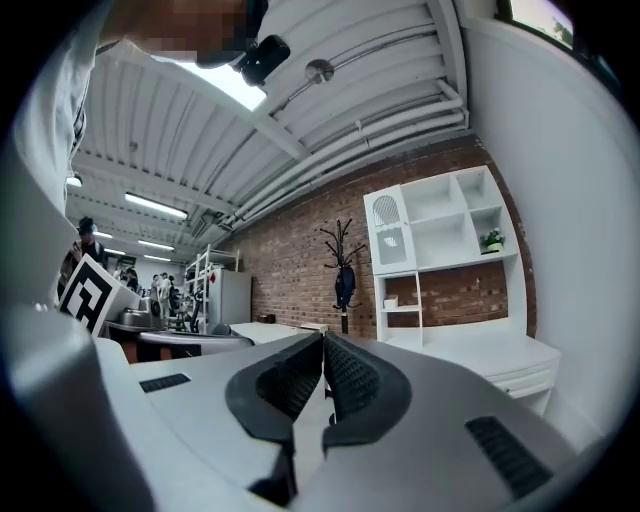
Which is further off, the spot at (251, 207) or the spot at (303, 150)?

The spot at (251, 207) lies farther out.

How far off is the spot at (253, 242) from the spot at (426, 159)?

Approximately 2.96 meters.

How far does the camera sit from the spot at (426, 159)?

Estimated at 1.25 meters.

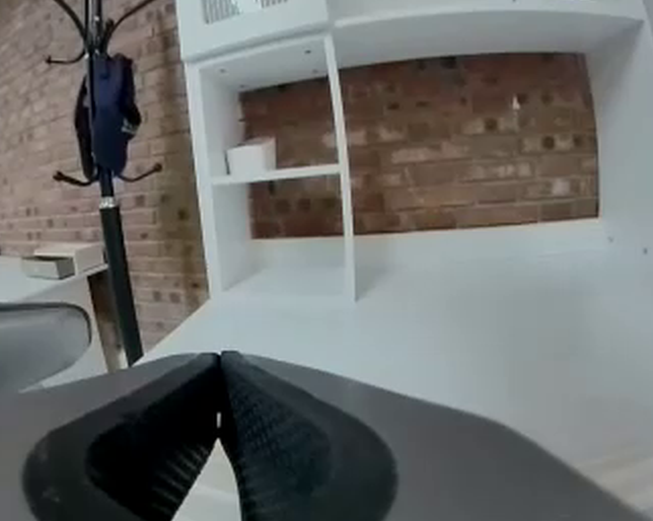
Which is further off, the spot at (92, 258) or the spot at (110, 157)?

The spot at (92, 258) lies farther out.

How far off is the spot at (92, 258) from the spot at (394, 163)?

Approximately 1.09 meters.

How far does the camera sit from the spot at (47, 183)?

Estimated at 0.93 meters.

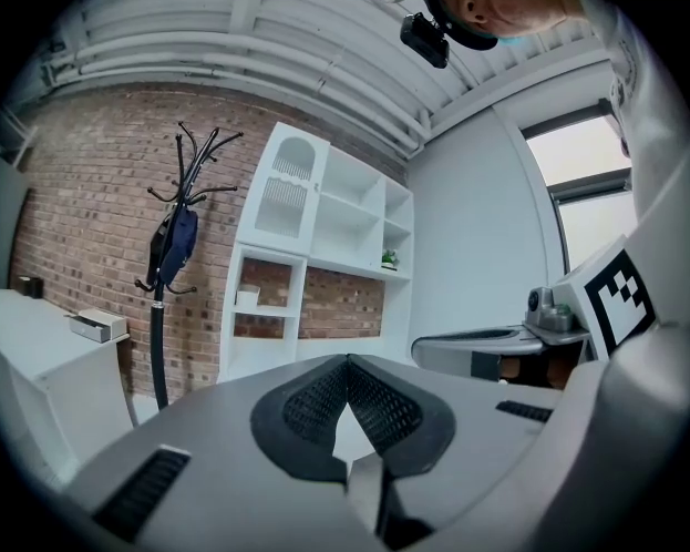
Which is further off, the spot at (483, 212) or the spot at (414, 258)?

The spot at (414, 258) lies farther out.

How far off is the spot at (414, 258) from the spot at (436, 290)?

Approximately 0.38 meters.

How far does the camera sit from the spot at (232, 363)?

Estimated at 0.61 meters.

